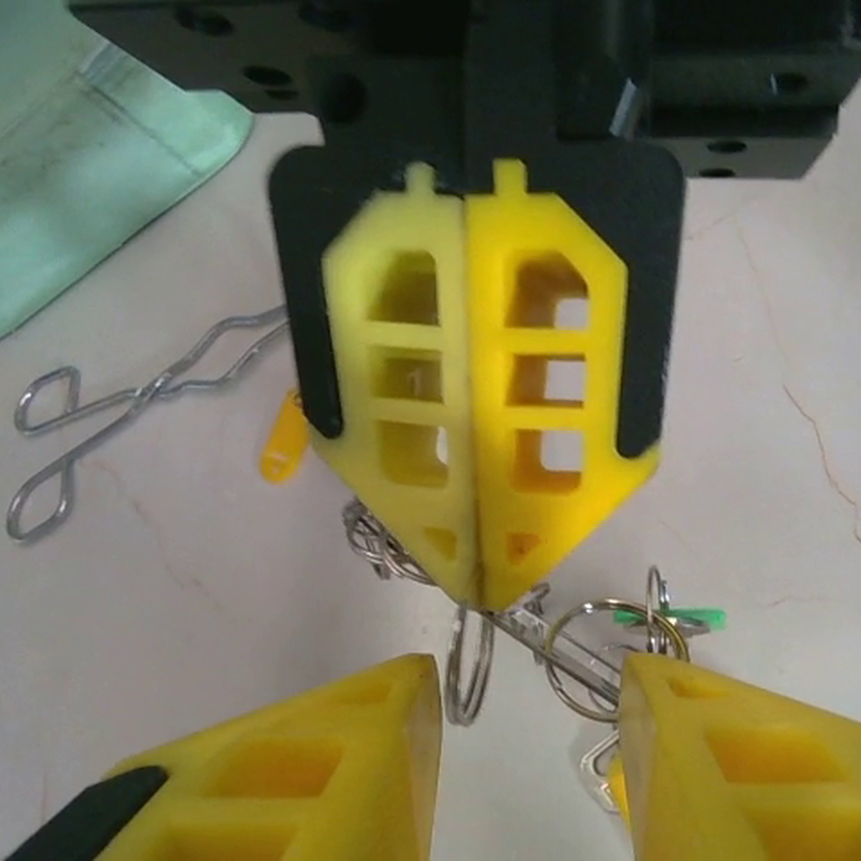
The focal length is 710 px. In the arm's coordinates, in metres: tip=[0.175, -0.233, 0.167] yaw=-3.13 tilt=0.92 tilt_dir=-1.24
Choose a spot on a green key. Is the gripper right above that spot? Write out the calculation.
Green key: at (691, 619)
Going straight down, the gripper lands at: (717, 715)
Gap right in the image ≈ -0.005 m
Gap up in the image ≈ 0.029 m
Image right, in the arm's axes = (cos(yaw), sin(yaw)) = (cos(-3.13), sin(-3.13)) = (-1.000, -0.012)
Image up, in the arm's axes = (-sin(yaw), cos(yaw)) = (0.012, -1.000)
Move = gap right × image right + gap up × image up = -0.005 × (-1.000, -0.012) + 0.029 × (0.012, -1.000) = (0.005, -0.029) m
Goal = tip + move = (0.175, -0.233) + (0.005, -0.029) = (0.180, -0.262) m
Distance to move = √(0.005² + (-0.029)²) = 0.029 m
Lined up (within 0.02 m)? 0.029 ≥ 0.02, so no
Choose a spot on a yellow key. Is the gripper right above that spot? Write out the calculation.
Yellow key: at (282, 442)
Going straight down, the gripper lands at: (717, 715)
Gap right in the image ≈ -0.182 m
Gap up in the image ≈ 0.121 m
Image right, in the arm's axes = (cos(yaw), sin(yaw)) = (cos(-3.13), sin(-3.13)) = (-1.000, -0.012)
Image up, in the arm's axes = (-sin(yaw), cos(yaw)) = (0.012, -1.000)
Move = gap right × image right + gap up × image up = -0.182 × (-1.000, -0.012) + 0.121 × (0.012, -1.000) = (0.183, -0.119) m
Goal = tip + move = (0.175, -0.233) + (0.183, -0.119) = (0.358, -0.352) m
Distance to move = √(0.183² + (-0.119)²) = 0.218 m
Lined up (within 0.02 m)? 0.218 ≥ 0.02, so no
